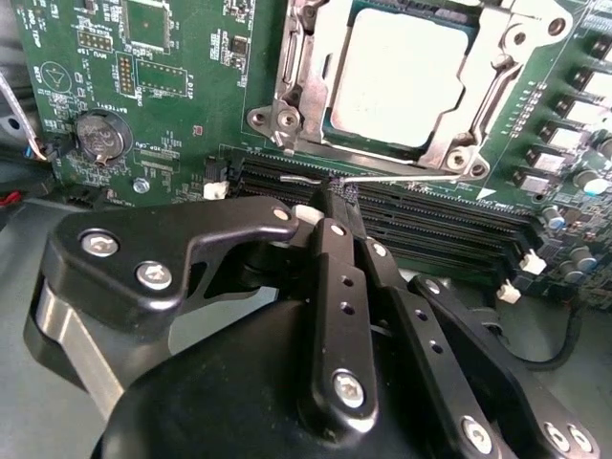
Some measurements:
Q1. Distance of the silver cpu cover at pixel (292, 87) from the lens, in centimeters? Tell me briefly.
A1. The distance from the camera to the silver cpu cover at pixel (292, 87) is 14.1 centimeters.

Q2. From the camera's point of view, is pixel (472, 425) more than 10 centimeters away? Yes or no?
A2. no

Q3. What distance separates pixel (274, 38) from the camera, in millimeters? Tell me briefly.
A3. Seen from the camera, pixel (274, 38) lies at a depth of 136 millimeters.

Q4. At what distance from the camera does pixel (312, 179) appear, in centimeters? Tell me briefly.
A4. From the lens, pixel (312, 179) is about 16.8 centimeters away.

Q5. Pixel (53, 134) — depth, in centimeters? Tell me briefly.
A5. In camera coordinates, pixel (53, 134) has a depth of 17.0 centimeters.

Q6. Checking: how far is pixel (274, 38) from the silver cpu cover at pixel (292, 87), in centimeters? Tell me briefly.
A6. distance from pixel (274, 38) to the silver cpu cover at pixel (292, 87) is roughly 1.8 centimeters

